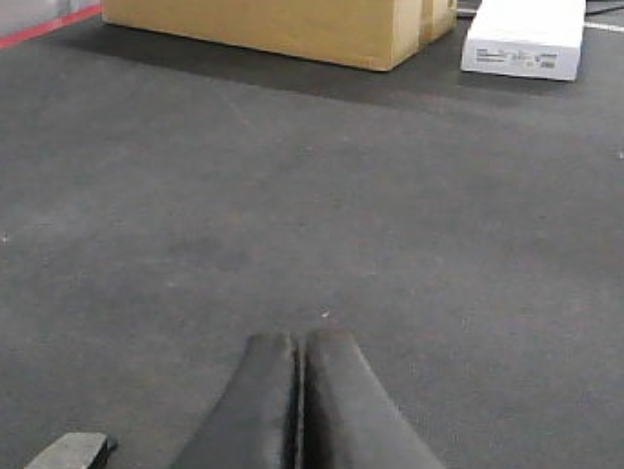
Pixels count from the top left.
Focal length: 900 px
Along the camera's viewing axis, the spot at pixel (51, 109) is one hundred centimetres out.
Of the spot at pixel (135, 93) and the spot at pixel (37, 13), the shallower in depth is the spot at pixel (135, 93).
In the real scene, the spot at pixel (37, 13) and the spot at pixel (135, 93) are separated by forty centimetres, point to point.
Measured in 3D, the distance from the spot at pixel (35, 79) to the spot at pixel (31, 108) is ten centimetres.
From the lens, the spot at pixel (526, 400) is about fifty-seven centimetres away.
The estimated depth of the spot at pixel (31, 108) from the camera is one hundred centimetres.
